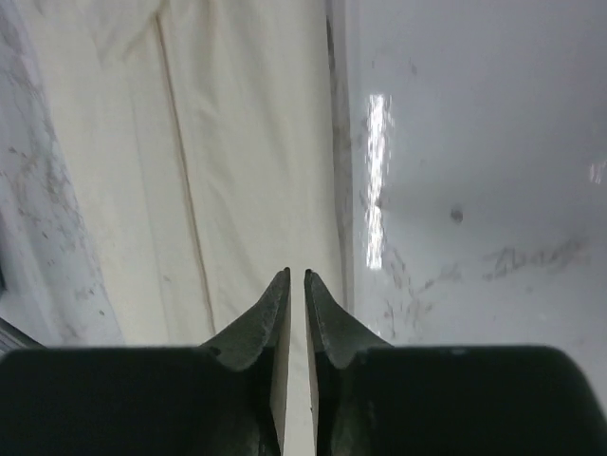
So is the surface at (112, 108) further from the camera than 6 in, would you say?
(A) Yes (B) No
A

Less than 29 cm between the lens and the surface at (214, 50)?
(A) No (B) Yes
B

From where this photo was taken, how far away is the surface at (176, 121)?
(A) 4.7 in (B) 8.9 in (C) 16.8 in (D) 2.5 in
B

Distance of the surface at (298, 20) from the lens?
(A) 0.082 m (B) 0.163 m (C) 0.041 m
B

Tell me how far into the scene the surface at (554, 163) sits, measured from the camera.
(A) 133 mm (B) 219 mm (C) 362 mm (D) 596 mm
A

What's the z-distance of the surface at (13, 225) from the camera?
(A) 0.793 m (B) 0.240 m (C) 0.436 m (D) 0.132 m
C

